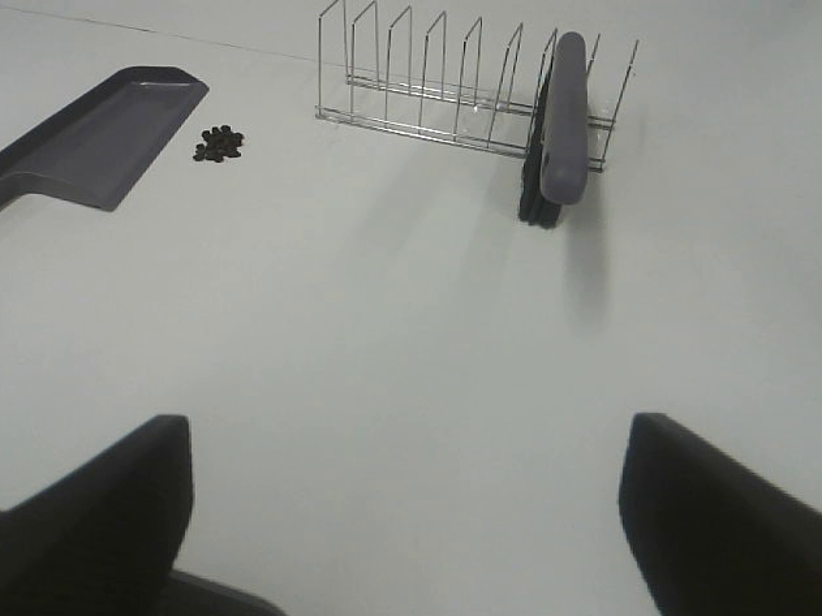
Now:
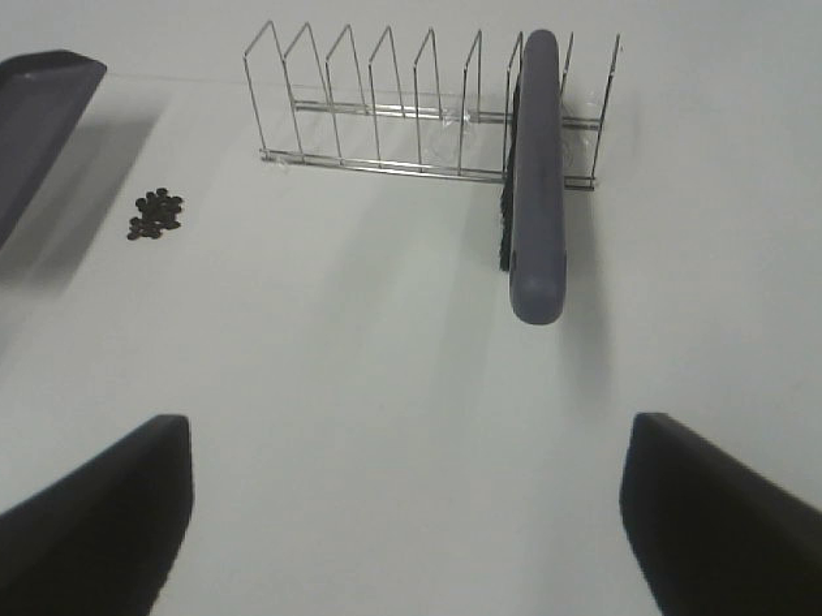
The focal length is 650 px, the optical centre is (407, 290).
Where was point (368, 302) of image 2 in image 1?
[402, 229]
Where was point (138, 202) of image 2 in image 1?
[204, 133]
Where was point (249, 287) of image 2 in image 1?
[298, 206]
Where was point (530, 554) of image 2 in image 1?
[531, 422]
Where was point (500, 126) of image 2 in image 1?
[527, 117]
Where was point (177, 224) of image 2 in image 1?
[238, 154]
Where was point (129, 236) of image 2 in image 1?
[195, 157]
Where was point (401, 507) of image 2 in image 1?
[422, 377]
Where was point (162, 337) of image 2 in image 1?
[219, 234]
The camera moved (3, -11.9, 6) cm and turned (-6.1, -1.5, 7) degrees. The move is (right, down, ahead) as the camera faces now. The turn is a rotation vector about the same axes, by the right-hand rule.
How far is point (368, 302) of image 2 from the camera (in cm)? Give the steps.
Match in image 1: (402, 229)
Lens distortion: small
With the camera's turn undone = (402, 229) rotated by (6.1, 1.5, -7) degrees = (407, 158)
Disparity in y = 158 - 302 = -144 px
Pixels from centre = 158 - 290 = -132 px
Depth = (focal length * move down - pixels from centre * move ahead) / disparity = (650 * (-11.9) - (-132) * 6) / (-144) = (-7735 - (-792)) / (-144) = -6943 / (-144) = 48.2 cm
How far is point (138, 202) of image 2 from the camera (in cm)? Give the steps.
Match in image 1: (204, 133)
Lens distortion: small
With the camera's turn undone = (204, 133) rotated by (6.1, 1.5, -7) degrees = (195, 85)
Disparity in y = 85 - 202 = -117 px
Pixels from centre = 85 - 290 = -205 px
Depth = (focal length * move down - pixels from centre * move ahead) / disparity = (650 * (-11.9) - (-205) * 6) / (-117) = (-7735 - (-1230)) / (-117) = -6505 / (-117) = 55.6 cm
